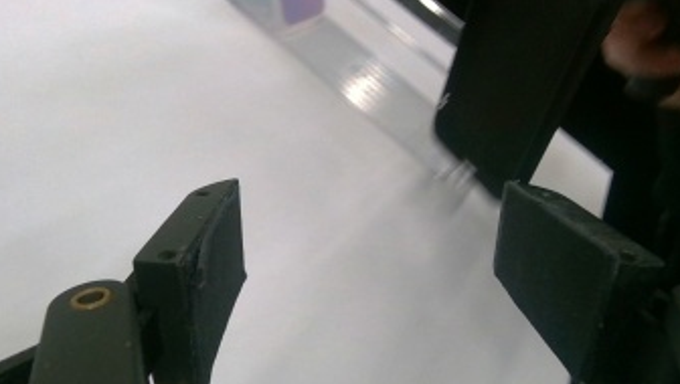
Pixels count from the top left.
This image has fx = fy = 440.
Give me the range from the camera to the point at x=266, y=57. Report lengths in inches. The depth of the point at x=266, y=57 is 14.1 inches.
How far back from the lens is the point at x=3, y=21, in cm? Relative to the camera, the point at x=3, y=21 sits at a depth of 26.1 centimeters.
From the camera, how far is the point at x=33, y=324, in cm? The point at x=33, y=324 has a depth from the camera of 17.1 centimeters.
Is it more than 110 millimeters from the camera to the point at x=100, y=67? Yes
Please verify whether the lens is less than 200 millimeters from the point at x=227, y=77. No
